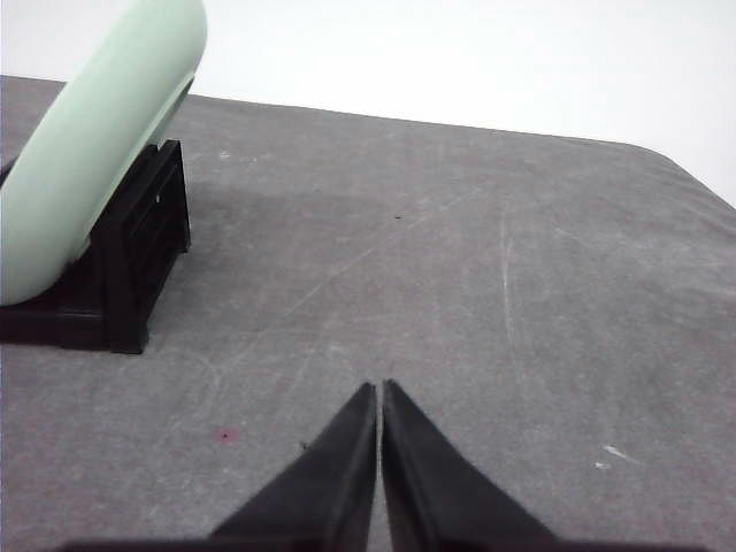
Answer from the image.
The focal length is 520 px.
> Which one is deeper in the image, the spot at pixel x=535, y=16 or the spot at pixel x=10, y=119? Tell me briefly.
The spot at pixel x=535, y=16 is the farther one.
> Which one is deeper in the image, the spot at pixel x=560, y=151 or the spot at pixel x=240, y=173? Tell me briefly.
The spot at pixel x=560, y=151 is the farther one.
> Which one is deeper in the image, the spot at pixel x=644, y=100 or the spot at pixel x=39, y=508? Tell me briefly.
The spot at pixel x=644, y=100 is the farther one.
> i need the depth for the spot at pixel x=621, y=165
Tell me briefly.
The depth is 65.0cm.
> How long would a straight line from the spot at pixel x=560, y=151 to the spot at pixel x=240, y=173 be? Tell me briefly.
Best guess: 40.6cm.
